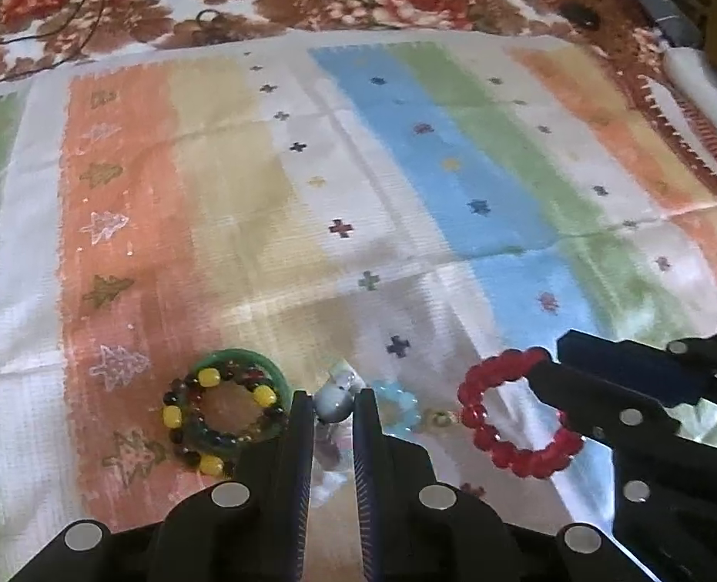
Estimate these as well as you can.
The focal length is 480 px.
Estimate how far pixel column 103, row 16 lies from pixel column 668, row 289 in the physical scene. [inches] Digits only. 32.8
Estimate how far pixel column 208, row 393 lies from pixel column 383, row 503 in the physical scene. [inches] Digits only. 9.3
Estimate how far pixel column 510, row 225 lies from pixel column 459, row 451 in the physical scene. [inches] Digits only. 8.8
Camera distance of pixel column 383, row 503? [inches] Digits only. 3.0
Give the depth of pixel column 103, row 16 relative to the camera. [inches] Digits only. 22.0
Under 28 in from the camera, pixel column 459, row 451? Reply YES or NO. YES
